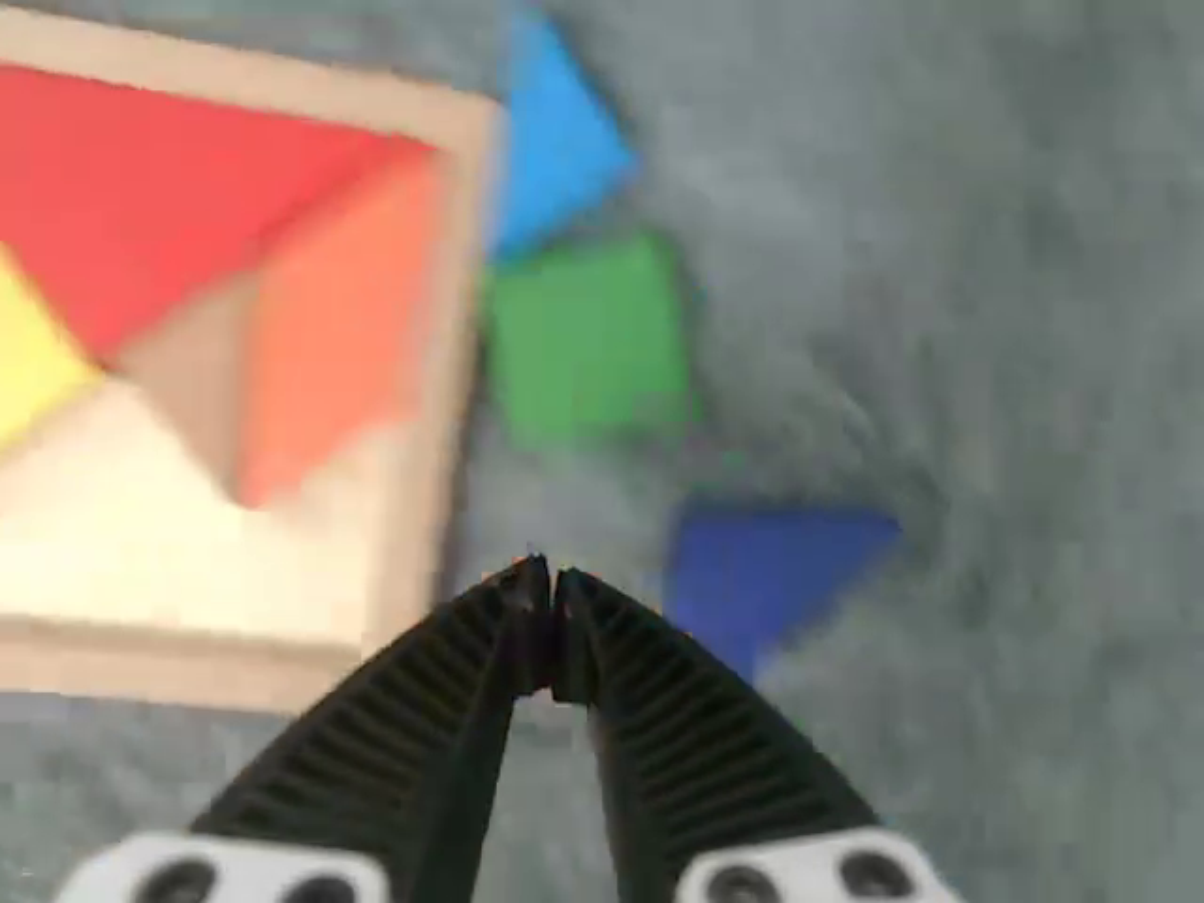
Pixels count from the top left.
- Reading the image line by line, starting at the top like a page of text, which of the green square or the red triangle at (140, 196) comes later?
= the green square
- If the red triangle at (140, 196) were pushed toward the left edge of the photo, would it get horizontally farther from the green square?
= yes
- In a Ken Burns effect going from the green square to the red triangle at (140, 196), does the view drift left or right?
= left
